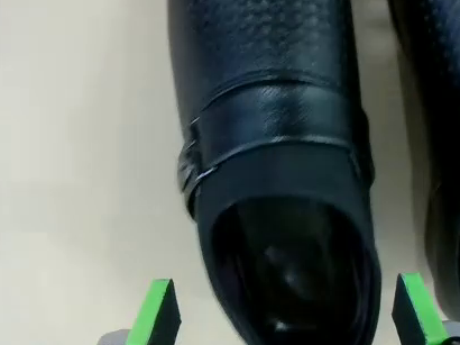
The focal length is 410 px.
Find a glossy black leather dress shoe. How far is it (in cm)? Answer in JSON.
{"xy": [276, 166], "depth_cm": 12.6}
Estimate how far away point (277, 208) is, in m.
0.136
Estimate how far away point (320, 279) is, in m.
0.150
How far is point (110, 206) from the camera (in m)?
0.236
